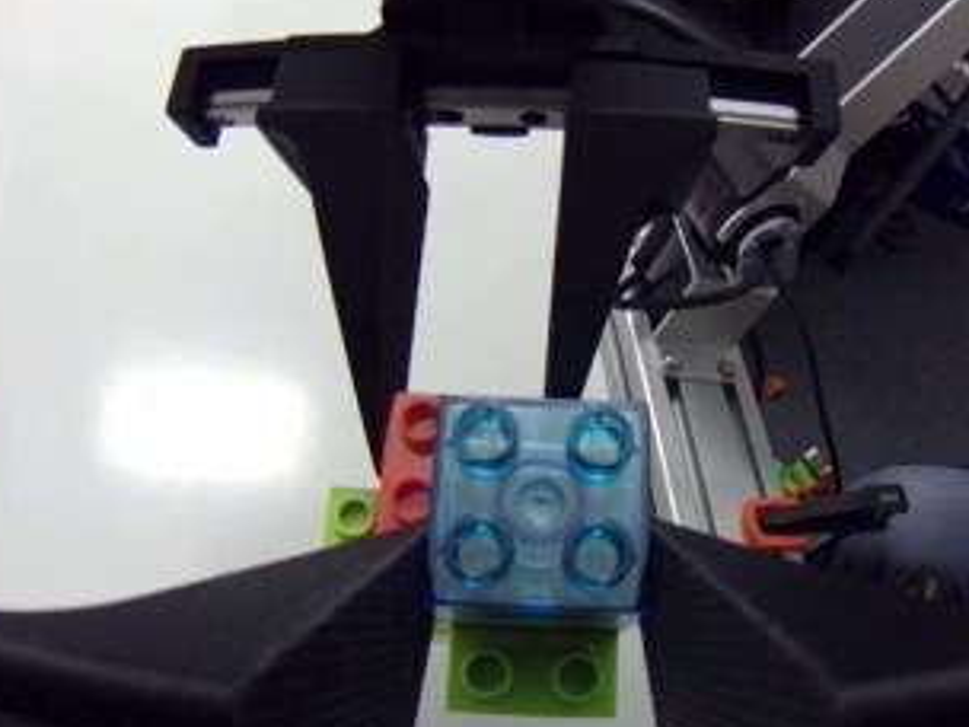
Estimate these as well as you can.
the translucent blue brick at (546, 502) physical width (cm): 3
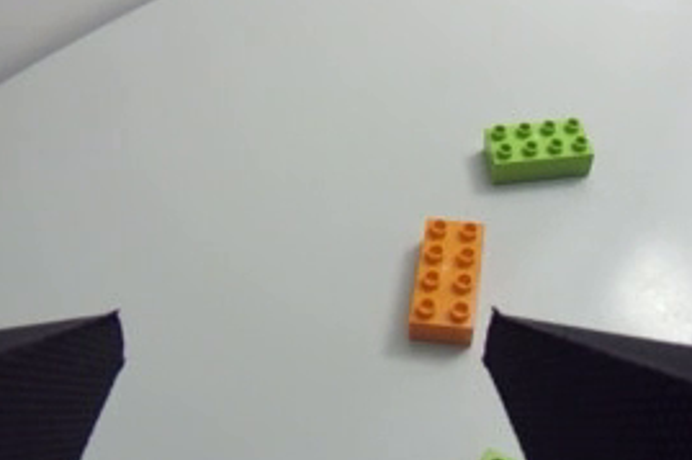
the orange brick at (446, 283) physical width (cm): 3
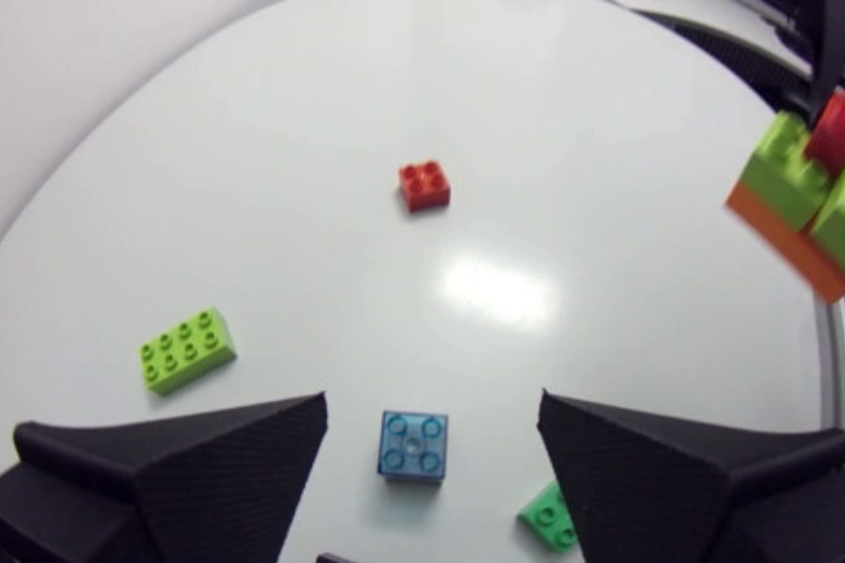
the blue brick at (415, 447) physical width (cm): 3
